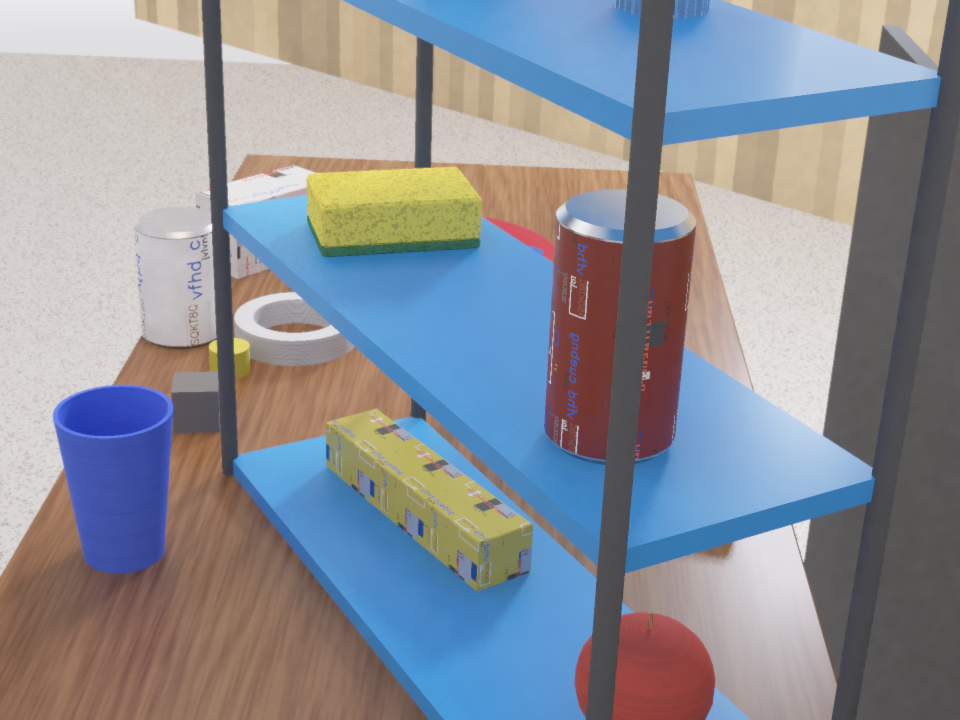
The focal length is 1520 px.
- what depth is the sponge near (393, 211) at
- 97.6 centimetres.
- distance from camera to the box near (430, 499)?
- 102.0 centimetres from the camera.
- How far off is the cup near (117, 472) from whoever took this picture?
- The depth is 97.7 centimetres.
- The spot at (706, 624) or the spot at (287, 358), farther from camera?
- The spot at (287, 358), I'd say.
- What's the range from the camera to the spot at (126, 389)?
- 103.0 centimetres, roughly.
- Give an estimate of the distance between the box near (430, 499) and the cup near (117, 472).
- I get 20.6 centimetres.
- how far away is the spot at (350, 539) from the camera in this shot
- About 104.3 centimetres.
